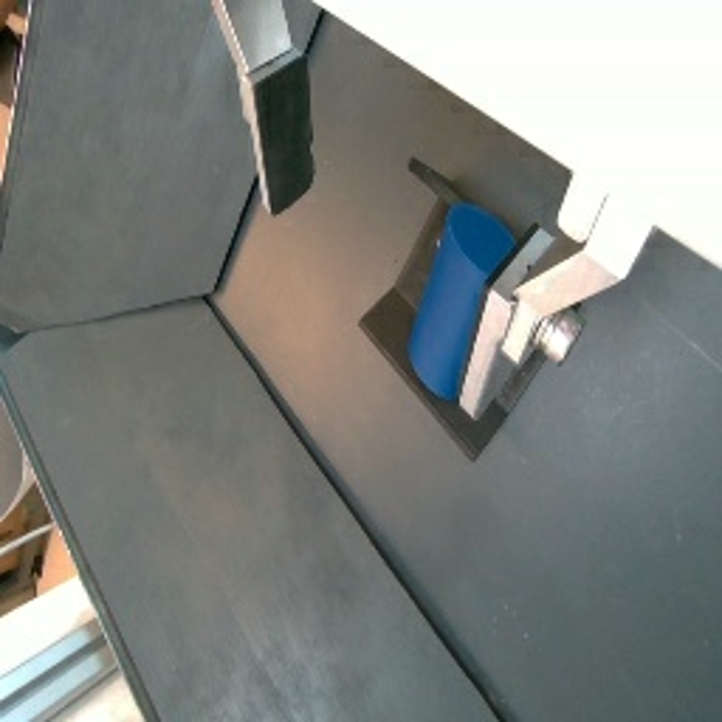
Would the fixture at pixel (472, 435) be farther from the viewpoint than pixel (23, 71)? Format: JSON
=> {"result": false}
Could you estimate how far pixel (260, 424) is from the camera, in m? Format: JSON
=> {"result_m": 0.435}
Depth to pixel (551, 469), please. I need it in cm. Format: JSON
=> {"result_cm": 32.0}
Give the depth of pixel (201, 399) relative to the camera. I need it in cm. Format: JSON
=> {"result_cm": 44.6}
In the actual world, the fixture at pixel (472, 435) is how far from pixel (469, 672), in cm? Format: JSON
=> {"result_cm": 16.3}
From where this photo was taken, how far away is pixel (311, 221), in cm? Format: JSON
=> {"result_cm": 41.3}
